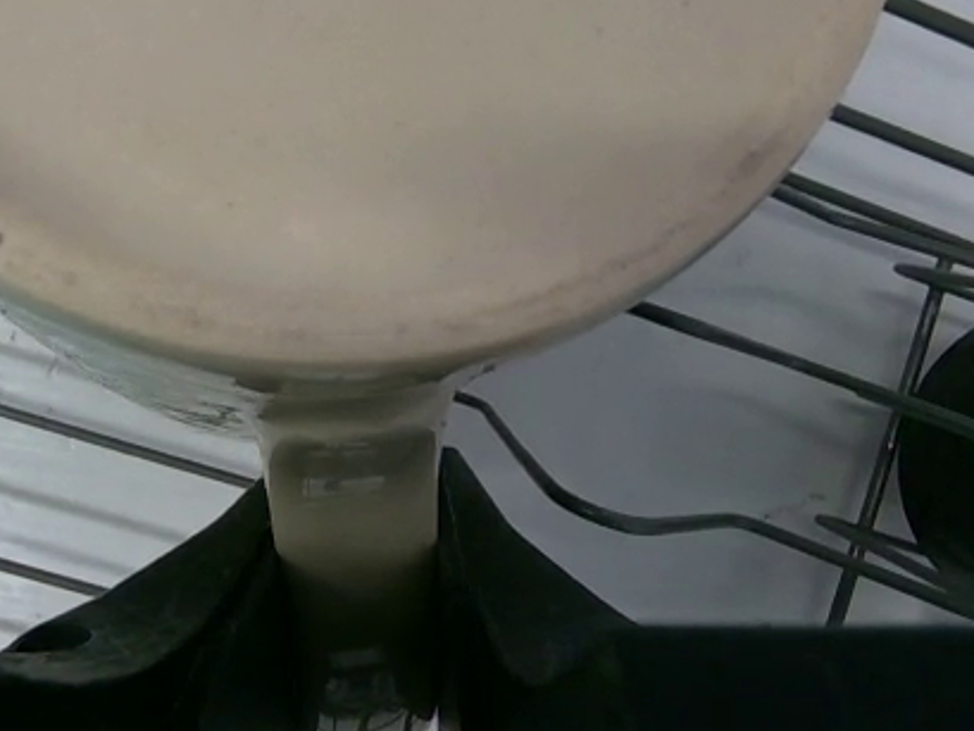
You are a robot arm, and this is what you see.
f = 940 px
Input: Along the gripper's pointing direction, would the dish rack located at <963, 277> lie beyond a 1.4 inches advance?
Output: yes
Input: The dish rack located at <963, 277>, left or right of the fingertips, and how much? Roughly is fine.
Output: right: 15 centimeters
